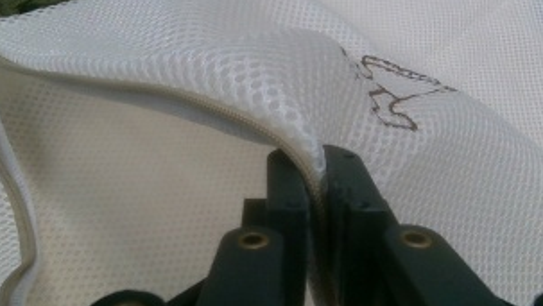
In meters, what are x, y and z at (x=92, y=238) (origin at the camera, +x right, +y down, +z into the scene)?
(-0.088, 0.042, 0.190)

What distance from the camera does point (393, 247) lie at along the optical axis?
6.7 cm

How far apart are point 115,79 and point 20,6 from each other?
16.8 cm

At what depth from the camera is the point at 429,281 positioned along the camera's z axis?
0.059m

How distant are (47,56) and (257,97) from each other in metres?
0.104

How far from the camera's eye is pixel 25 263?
0.581 feet

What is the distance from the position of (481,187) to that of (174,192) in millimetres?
160

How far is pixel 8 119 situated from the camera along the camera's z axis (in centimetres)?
17.8

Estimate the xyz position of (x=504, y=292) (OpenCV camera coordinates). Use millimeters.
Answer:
(112, 67, 187)

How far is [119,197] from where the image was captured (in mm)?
200

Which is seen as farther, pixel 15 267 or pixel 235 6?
pixel 235 6

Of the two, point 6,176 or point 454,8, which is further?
point 454,8

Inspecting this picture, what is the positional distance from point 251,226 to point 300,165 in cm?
2.4

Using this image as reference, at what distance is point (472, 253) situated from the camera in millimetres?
193

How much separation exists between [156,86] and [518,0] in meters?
0.346

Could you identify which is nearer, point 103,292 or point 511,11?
point 103,292

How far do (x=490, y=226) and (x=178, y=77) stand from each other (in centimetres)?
17.7

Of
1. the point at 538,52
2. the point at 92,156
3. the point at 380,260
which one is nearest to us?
the point at 380,260

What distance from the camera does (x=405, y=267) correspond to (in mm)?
62

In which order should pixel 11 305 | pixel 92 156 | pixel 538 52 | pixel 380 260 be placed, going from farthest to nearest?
pixel 538 52, pixel 92 156, pixel 11 305, pixel 380 260

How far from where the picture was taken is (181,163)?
0.211m

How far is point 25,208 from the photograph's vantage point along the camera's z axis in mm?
187

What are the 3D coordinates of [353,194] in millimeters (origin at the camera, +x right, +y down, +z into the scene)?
(17, 9, 82)
